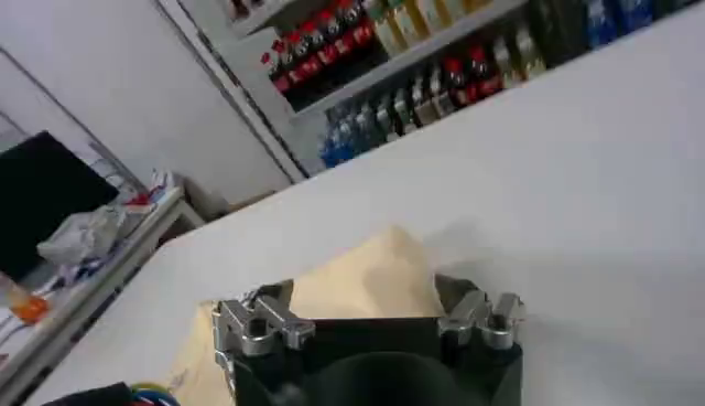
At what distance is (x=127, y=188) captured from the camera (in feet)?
8.99

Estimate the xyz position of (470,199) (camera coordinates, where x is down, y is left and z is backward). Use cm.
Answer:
(-1.0, -10.5, -33.6)

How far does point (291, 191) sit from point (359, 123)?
2.652ft

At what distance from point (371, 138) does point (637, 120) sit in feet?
3.67

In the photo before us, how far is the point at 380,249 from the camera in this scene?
332mm

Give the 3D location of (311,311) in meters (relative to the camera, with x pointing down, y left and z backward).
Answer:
(0.093, 0.042, -0.334)

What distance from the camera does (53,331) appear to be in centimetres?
89.9

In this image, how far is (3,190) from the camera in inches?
46.47

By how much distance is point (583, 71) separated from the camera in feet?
1.27

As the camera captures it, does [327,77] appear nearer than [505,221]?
No

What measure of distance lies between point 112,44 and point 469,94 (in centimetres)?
212.6

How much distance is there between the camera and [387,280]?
0.31 metres

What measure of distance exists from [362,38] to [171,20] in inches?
53.28

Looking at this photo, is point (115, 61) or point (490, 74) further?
point (115, 61)

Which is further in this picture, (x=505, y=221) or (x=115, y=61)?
(x=115, y=61)

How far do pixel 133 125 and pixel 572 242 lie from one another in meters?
2.85

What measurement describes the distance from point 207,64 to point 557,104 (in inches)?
82.78

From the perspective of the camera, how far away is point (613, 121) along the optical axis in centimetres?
30.6

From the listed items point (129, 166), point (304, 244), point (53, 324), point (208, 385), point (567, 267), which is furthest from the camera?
point (129, 166)

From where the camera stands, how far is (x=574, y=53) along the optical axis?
989 millimetres

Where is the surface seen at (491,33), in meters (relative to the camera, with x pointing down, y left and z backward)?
(-0.596, -0.458, -1.228)

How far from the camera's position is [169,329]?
0.48m

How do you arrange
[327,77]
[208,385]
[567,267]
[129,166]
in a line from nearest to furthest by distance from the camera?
[567,267] → [208,385] → [327,77] → [129,166]
